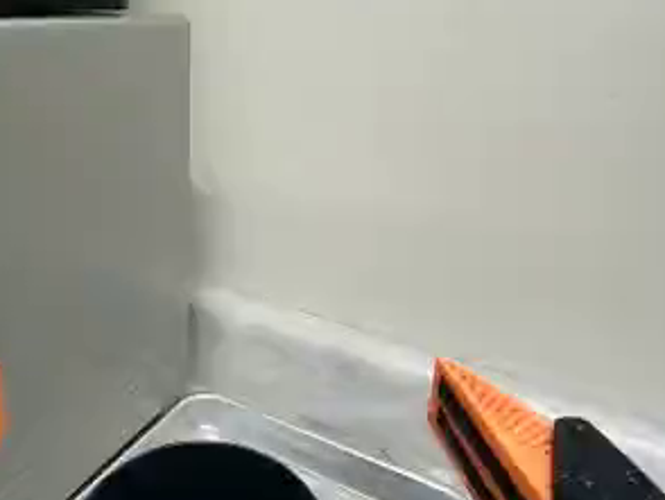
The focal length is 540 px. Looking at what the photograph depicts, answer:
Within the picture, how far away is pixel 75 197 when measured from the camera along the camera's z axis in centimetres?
27.4

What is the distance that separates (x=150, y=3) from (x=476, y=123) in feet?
0.867

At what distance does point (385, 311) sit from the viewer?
43.6 centimetres

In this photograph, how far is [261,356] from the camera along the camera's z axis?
1.498ft

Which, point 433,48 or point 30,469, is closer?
point 30,469

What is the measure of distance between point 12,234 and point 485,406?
8.49 inches

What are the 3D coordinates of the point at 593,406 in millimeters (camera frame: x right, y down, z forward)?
(166, 103, 400)

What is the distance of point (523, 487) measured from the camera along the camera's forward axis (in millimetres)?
137

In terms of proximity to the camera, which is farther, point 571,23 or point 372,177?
point 372,177

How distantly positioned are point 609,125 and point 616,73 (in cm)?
2.8

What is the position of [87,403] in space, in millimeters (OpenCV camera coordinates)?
(-159, 101, 328)

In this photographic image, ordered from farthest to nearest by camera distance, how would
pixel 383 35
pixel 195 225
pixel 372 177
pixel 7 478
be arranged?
1. pixel 195 225
2. pixel 372 177
3. pixel 383 35
4. pixel 7 478

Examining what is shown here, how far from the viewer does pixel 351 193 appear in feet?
1.350

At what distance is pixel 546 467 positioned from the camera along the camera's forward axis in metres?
0.137

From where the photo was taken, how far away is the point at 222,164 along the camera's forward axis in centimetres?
44.0

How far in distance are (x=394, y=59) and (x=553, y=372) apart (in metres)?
0.236

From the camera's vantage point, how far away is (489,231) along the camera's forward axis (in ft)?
1.275

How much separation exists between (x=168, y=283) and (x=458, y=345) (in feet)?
0.711

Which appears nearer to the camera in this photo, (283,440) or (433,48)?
(433,48)

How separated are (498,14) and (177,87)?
19.6cm

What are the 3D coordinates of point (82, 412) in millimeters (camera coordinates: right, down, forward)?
(-161, 106, 325)

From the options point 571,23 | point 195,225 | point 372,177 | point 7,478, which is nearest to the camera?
point 7,478

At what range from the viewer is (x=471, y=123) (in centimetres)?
37.0
